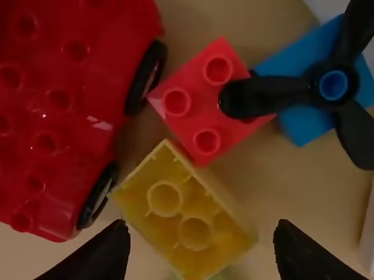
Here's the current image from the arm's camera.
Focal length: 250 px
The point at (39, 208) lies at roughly 8.9 centimetres from the camera.
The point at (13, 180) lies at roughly 8.8 centimetres from the camera.
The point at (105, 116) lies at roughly 8.4 centimetres from the camera.
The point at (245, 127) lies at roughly 8.1 centimetres from the camera.
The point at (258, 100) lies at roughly 7.6 centimetres from the camera.
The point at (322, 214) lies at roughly 11.3 centimetres from the camera.
